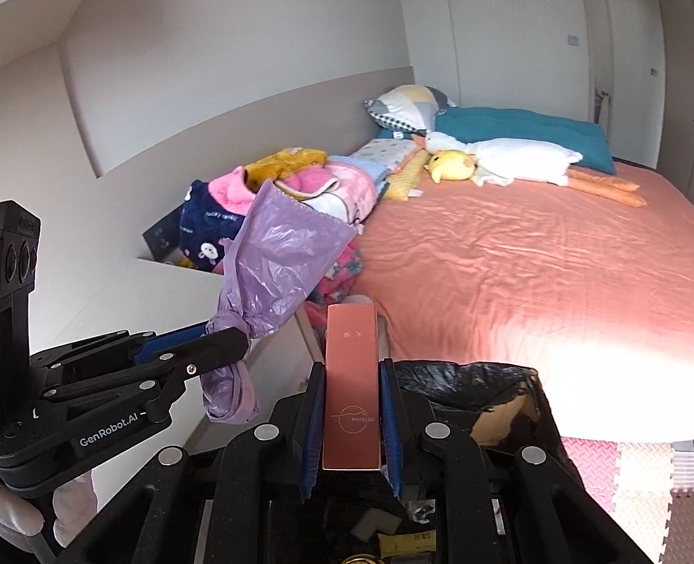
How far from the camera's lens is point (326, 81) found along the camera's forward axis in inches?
48.55

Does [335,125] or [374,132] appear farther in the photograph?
[374,132]

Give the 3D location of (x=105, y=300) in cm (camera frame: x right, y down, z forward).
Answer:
(-50.4, 3.4, 52.1)

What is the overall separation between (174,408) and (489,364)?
0.388 meters

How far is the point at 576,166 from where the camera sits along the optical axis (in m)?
1.177

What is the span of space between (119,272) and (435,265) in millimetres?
820

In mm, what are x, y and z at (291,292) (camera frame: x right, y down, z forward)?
(-31, 6, 176)

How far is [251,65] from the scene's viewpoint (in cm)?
83.5

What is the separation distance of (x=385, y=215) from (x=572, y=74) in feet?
7.595

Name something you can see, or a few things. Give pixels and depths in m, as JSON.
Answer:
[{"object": "black bag", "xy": [477, 379], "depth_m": 0.379}, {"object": "slim pink box", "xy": [352, 384], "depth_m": 0.110}, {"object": "salmon sheet", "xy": [534, 265], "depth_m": 0.795}]

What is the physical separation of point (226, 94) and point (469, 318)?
36.48 inches

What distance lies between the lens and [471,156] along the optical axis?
125.9cm

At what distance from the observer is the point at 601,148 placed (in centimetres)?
117.1

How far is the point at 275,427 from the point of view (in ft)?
0.260

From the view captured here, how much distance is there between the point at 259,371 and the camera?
0.372 meters

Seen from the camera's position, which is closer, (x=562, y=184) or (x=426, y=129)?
(x=562, y=184)

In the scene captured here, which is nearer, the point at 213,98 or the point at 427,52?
the point at 213,98

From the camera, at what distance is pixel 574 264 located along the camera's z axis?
762 mm
